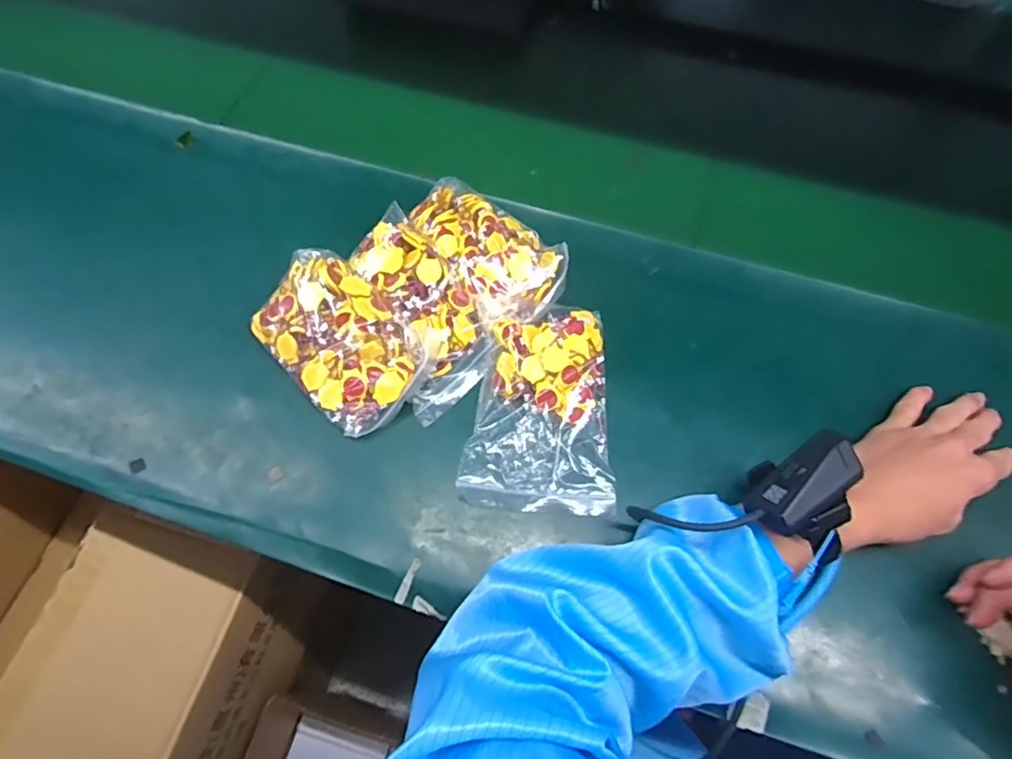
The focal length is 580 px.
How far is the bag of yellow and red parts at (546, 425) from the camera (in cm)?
45.1
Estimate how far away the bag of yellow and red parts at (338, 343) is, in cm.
46.2
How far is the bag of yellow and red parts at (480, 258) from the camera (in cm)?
51.0
